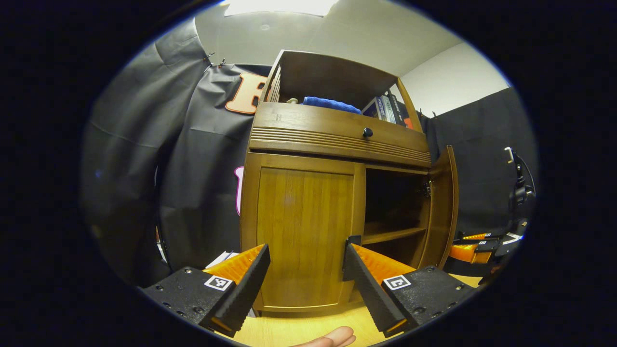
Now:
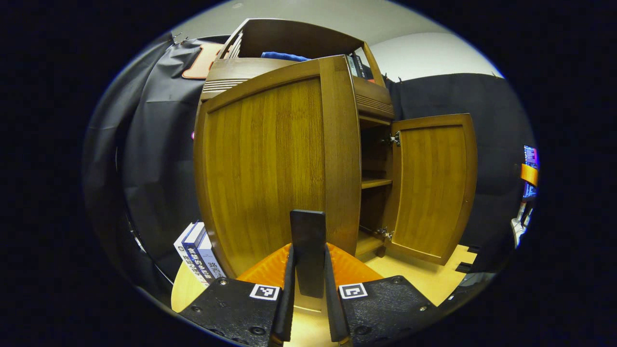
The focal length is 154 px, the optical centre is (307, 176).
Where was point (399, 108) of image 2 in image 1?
[435, 149]
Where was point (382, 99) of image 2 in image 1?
[419, 146]
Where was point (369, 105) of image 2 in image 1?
[407, 156]
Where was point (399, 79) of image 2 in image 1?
[433, 114]
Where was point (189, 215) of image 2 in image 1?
[221, 242]
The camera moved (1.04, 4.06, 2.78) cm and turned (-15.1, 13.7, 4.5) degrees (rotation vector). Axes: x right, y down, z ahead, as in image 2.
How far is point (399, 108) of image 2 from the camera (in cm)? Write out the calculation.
In image 1: (435, 149)
Lens distortion: too large to triangulate
Depth by eye ≈ 100.1 cm
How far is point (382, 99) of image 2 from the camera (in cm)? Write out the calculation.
In image 1: (419, 146)
Lens distortion: too large to triangulate
Depth by eye ≈ 38.4 cm
